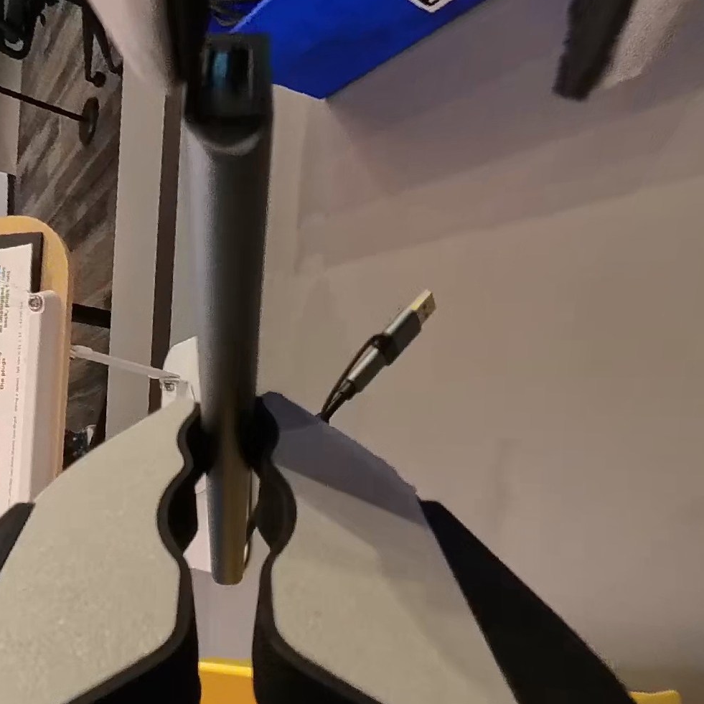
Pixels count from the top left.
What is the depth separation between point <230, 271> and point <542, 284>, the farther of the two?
Just about 24.4 centimeters.
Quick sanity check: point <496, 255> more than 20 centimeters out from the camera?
Yep
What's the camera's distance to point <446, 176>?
I'd say 38.0 centimeters.
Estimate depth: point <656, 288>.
Somewhere near 28.6 centimeters.
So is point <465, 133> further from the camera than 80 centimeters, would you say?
Nope
